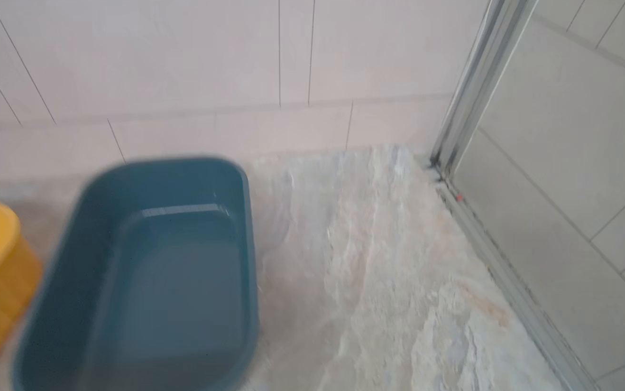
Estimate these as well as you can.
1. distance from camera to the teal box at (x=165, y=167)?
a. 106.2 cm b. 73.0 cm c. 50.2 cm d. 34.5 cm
d
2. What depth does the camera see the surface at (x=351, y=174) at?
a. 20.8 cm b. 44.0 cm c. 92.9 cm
b
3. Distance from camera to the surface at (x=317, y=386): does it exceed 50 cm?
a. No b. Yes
a
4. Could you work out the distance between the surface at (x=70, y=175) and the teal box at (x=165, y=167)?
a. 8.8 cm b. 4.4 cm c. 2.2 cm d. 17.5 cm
d
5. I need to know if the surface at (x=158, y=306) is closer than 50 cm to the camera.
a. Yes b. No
a
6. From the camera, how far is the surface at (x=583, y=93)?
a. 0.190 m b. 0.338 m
b
